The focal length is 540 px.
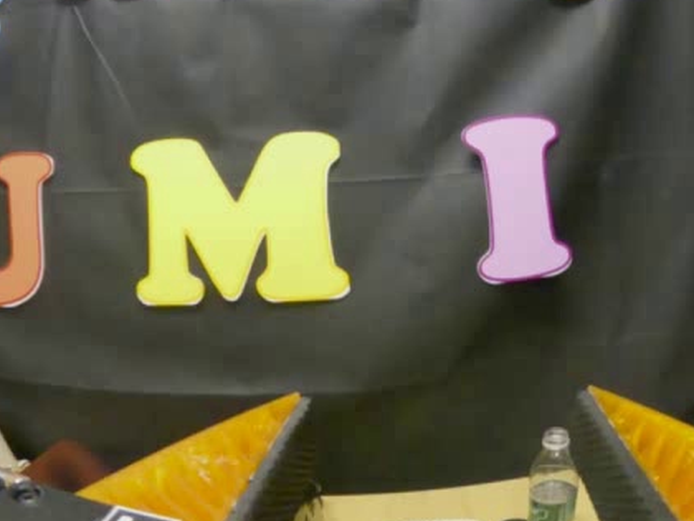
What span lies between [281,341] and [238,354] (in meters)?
0.077

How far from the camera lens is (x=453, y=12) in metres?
0.808

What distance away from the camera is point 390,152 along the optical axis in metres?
0.833

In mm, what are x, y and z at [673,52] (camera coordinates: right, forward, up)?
(625, 798, 445)

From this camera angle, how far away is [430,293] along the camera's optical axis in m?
0.847

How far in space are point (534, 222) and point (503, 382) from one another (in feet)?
1.048

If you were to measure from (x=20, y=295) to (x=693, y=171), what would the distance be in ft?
4.080

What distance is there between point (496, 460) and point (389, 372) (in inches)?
11.14

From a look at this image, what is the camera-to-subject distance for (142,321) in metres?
0.820

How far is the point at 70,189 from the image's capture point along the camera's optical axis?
778 millimetres

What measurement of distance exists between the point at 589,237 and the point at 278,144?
559 millimetres

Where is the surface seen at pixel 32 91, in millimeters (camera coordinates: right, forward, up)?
(-556, 741, 292)

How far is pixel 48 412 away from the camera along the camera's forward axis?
798 mm

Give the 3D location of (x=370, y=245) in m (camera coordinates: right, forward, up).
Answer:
(0.038, 0.843, 0.026)

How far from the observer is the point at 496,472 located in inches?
34.39

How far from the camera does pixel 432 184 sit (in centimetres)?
83.5

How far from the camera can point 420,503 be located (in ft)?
2.452

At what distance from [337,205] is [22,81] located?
2.010 feet
